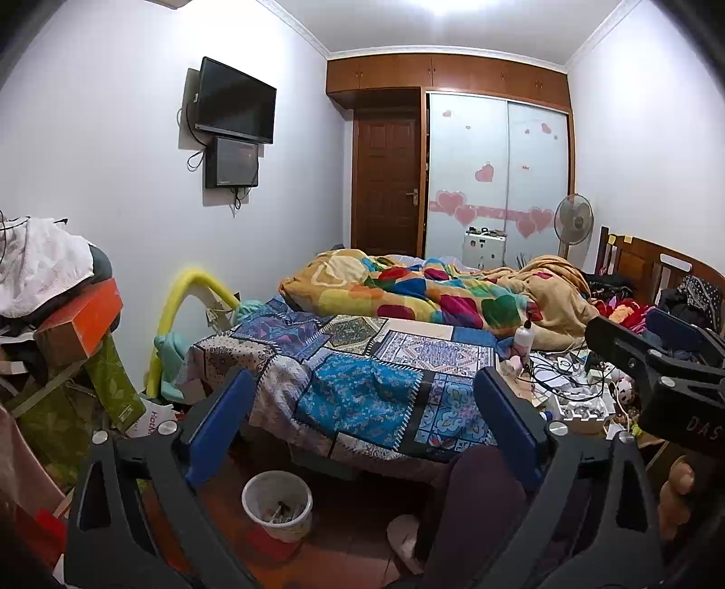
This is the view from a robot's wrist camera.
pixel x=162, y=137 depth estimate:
0.887 meters
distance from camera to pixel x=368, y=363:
0.682 meters
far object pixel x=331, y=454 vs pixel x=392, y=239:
Pixel x=392, y=239
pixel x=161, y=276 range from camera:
1.059 meters
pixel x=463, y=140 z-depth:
2.200 meters
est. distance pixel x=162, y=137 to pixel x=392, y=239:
2.723 meters
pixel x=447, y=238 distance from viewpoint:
2.524 meters
